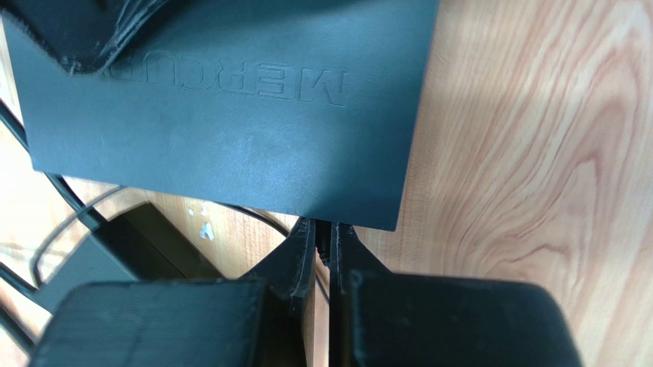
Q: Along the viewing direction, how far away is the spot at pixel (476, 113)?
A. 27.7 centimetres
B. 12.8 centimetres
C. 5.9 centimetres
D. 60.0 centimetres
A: B.
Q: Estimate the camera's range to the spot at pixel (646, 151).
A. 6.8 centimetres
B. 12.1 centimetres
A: B.
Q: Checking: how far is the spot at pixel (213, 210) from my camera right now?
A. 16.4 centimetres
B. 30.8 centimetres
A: A.
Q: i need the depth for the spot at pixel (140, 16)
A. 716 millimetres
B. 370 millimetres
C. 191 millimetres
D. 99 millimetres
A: D.
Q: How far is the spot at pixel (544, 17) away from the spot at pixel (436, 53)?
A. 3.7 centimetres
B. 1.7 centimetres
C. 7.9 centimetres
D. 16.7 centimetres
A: A.
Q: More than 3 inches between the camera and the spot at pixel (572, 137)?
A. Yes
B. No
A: A.
